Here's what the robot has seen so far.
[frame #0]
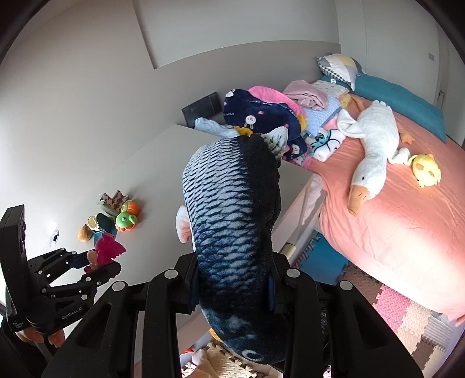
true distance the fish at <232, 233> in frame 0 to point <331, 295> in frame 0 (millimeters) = 60
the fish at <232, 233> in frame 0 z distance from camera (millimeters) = 88
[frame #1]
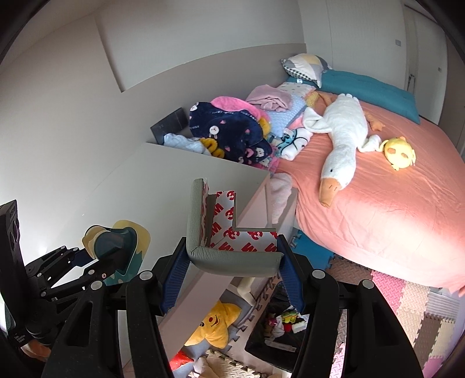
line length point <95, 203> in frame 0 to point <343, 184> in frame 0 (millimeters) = 852
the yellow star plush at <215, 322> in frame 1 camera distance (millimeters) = 702
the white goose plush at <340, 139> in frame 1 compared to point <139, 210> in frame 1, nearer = point <139, 210> in frame 1
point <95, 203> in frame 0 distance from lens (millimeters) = 389
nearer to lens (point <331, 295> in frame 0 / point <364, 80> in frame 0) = point <331, 295> in frame 0
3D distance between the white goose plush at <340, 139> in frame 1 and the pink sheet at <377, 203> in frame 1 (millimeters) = 335
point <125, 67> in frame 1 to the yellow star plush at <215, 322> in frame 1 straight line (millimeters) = 1124
